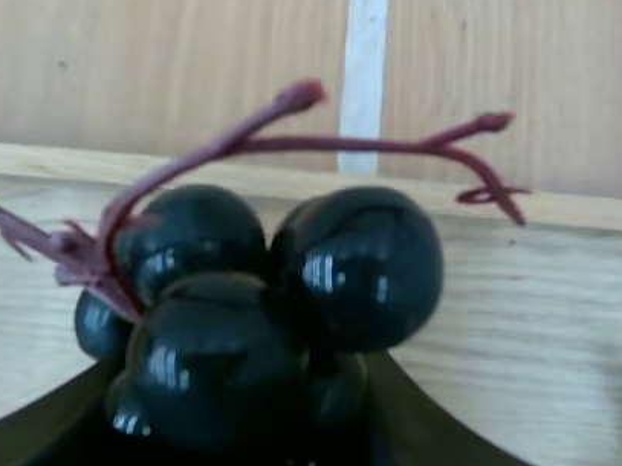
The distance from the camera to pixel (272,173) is 15.4 centimetres.
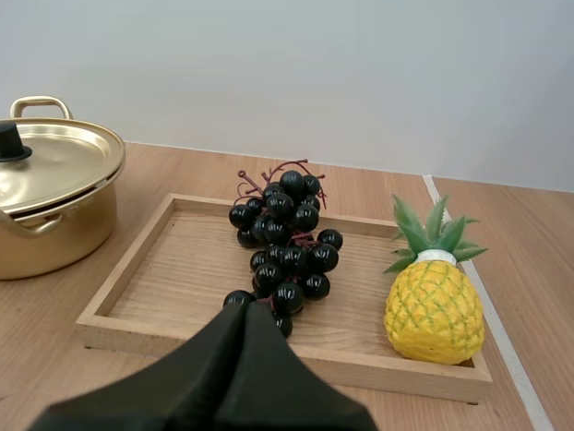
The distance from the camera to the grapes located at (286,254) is 25.3 centimetres.
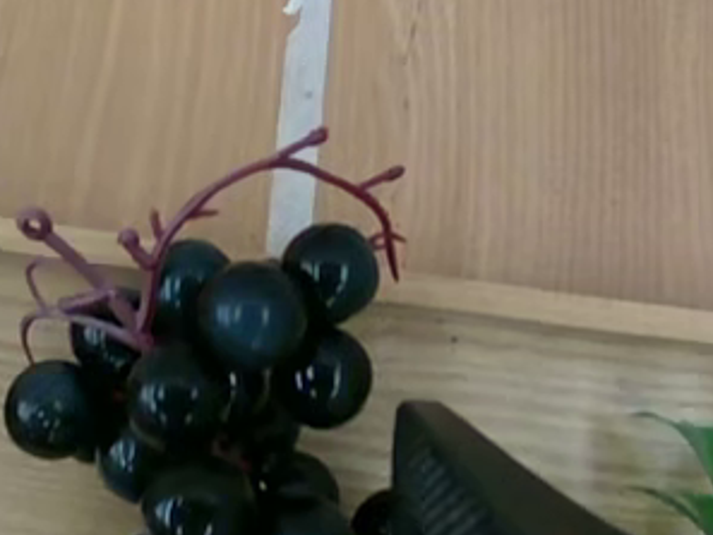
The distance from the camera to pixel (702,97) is 27.9 centimetres.
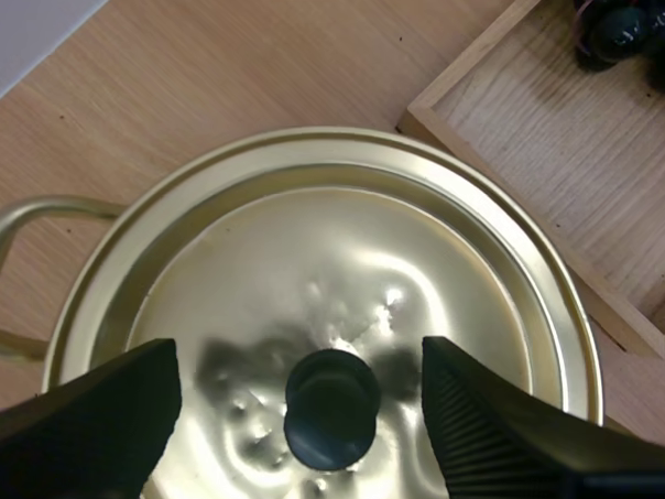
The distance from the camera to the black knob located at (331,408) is 10.5 centimetres.
